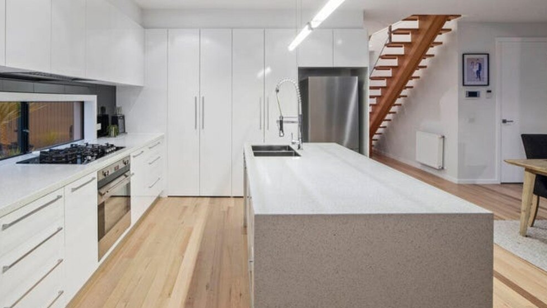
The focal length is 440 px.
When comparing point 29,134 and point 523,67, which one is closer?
point 29,134

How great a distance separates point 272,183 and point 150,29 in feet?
13.2

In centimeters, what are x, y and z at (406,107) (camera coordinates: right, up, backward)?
(259, 92, -873)

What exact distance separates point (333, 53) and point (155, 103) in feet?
7.87

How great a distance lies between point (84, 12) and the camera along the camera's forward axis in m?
3.34

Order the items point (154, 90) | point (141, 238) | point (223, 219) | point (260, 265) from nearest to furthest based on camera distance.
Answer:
point (260, 265) < point (141, 238) < point (223, 219) < point (154, 90)

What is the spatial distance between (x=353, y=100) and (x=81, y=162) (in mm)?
3822

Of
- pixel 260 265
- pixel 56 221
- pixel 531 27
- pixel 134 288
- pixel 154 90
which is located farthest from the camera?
pixel 531 27

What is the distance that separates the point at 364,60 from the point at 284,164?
10.7 ft

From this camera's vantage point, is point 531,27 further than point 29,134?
Yes

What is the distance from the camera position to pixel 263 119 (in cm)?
564

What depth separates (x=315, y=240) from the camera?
67.0 inches

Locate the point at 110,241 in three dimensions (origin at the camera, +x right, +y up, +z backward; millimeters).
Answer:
(-1257, -674, -3288)

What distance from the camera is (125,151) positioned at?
3707 mm

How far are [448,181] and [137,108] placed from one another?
4907 mm

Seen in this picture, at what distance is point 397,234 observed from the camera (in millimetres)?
1727

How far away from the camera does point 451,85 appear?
695 centimetres

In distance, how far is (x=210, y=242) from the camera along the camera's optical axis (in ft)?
12.8

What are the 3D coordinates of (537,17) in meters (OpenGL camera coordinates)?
(3.73, 1.94, -6.45)

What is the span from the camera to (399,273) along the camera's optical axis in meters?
1.74

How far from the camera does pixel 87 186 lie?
8.98 ft

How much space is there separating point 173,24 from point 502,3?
13.5ft

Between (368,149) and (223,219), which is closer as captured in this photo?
(223,219)
